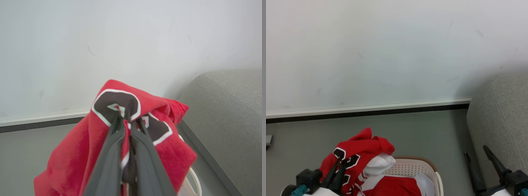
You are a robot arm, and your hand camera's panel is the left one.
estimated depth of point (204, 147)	561 mm
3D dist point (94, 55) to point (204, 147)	586 mm
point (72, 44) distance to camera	469 mm
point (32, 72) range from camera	478 mm
